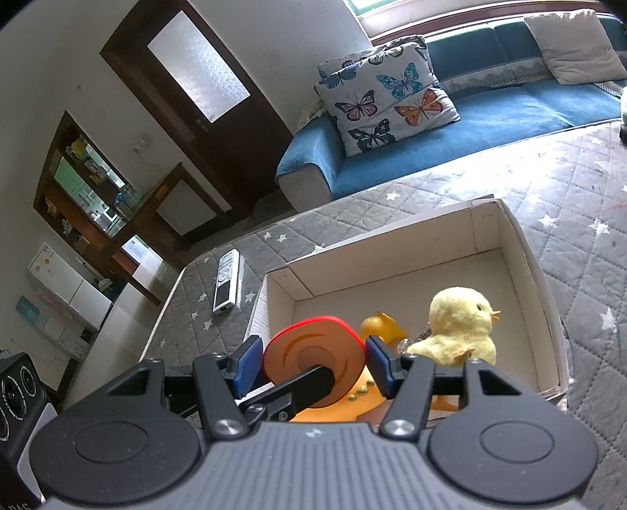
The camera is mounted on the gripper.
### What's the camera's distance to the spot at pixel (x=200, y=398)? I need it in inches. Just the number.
2.6

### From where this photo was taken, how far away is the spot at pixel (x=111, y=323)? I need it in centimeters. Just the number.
317.4

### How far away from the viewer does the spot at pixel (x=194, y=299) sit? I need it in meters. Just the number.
0.589

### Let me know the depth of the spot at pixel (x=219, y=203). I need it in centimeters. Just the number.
244.8

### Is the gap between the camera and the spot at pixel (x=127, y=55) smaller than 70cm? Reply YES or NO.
NO

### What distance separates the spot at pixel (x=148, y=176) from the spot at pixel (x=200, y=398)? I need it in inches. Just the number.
109.9

